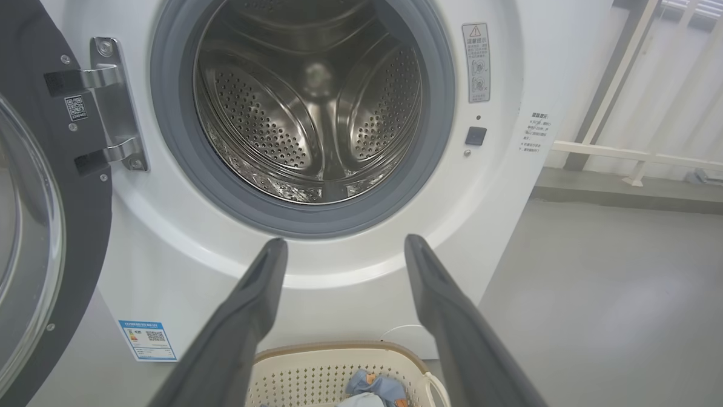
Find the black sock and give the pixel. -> Black sock not visible
Does this frame include the drum? -> Yes
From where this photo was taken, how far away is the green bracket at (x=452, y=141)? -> No green bracket in view
